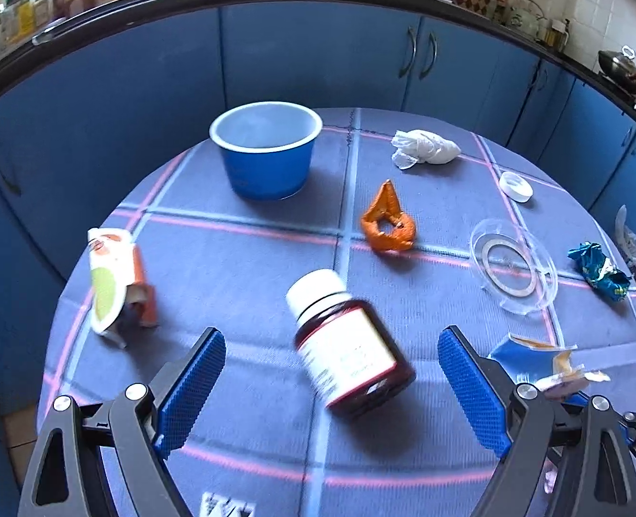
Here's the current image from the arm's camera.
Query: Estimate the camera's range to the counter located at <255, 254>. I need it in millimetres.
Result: ~196 millimetres
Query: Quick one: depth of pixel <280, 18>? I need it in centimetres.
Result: ~30.4 centimetres
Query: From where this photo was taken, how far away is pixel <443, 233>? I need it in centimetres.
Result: ~21.9 centimetres
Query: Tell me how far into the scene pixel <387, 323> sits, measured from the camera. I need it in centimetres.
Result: ~17.0 centimetres
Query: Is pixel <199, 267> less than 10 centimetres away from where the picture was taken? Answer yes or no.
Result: No
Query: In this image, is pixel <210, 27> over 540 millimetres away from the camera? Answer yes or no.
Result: No
